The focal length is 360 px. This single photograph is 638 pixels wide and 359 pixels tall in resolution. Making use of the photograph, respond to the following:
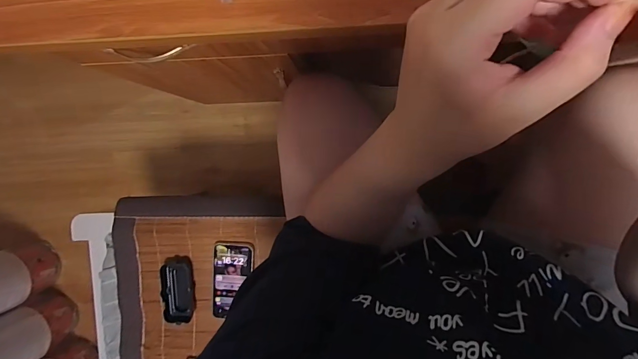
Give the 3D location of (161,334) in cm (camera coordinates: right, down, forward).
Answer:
(-30.3, 29.6, 68.5)

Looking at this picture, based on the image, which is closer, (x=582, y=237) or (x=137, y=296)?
(x=582, y=237)

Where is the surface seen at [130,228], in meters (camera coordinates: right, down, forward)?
(-0.351, 0.090, 0.664)

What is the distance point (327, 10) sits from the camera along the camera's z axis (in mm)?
286

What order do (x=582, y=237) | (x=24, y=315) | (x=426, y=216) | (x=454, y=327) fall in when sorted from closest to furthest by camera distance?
1. (x=454, y=327)
2. (x=582, y=237)
3. (x=426, y=216)
4. (x=24, y=315)

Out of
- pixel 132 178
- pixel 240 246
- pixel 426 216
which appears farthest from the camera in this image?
pixel 132 178

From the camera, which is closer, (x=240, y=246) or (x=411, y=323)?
(x=411, y=323)

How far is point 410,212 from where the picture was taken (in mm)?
505

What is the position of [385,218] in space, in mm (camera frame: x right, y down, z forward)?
(63, 37, 338)

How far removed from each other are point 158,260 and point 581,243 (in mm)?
662

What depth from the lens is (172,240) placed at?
2.199 ft

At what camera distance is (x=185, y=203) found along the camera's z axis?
71.7 centimetres

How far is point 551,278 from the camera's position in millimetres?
340

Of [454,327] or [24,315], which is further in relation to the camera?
[24,315]

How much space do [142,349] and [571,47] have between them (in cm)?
78.1

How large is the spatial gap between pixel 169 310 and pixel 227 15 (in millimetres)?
554

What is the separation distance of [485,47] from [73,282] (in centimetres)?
137.7

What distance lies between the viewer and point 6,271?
1.058m

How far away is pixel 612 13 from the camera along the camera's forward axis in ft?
0.476

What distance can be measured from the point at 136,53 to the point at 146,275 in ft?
1.411

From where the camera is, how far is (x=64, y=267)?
1.145 meters

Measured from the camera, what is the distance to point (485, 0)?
0.485 ft

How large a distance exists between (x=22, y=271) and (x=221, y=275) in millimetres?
821
